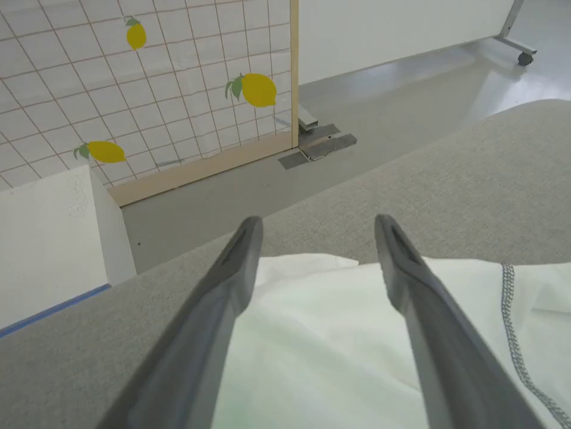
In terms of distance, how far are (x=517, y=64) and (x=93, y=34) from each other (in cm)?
152.5

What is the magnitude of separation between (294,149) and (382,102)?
40.6 centimetres

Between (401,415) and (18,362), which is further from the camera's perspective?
(18,362)

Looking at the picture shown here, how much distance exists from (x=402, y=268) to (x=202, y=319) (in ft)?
0.176

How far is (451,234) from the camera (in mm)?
217

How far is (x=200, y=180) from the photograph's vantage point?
75.9 centimetres

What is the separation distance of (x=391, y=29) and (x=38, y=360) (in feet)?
3.652

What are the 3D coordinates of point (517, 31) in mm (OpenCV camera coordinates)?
(1224, -968, 1373)

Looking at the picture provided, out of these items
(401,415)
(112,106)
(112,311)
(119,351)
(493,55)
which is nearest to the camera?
(401,415)

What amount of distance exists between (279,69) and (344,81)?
523mm

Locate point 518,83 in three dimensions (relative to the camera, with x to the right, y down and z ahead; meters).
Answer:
(0.936, -0.528, 1.058)

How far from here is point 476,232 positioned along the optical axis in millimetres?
217

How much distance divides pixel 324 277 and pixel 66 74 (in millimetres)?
527

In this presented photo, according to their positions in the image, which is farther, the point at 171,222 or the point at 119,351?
the point at 171,222

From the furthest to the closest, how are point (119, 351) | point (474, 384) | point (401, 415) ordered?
point (119, 351), point (401, 415), point (474, 384)

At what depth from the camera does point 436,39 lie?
1.020 m

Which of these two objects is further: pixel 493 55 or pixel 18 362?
pixel 493 55

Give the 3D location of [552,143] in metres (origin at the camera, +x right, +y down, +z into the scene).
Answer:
(0.297, -0.078, 0.292)

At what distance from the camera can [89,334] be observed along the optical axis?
18.5 cm

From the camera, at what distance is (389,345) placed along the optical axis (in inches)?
6.45

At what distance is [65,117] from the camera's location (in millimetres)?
508

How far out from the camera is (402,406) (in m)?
0.145

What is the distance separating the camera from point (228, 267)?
0.282 feet
